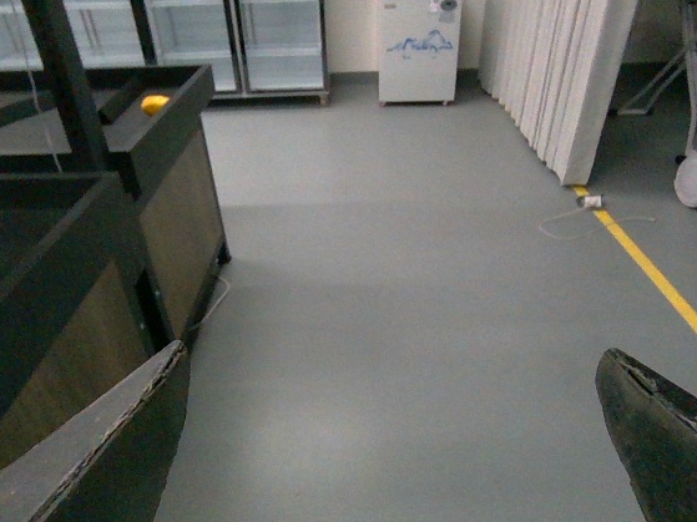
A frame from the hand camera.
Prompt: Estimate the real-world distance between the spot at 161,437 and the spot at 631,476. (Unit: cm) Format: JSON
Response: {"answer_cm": 8}

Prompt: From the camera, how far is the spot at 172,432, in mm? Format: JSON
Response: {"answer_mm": 91}

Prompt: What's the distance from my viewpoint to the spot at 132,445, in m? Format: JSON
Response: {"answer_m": 0.08}

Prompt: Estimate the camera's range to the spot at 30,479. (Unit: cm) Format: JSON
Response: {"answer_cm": 6}

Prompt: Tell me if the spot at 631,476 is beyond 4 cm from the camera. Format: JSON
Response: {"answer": true}

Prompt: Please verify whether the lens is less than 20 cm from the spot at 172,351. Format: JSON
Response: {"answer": true}

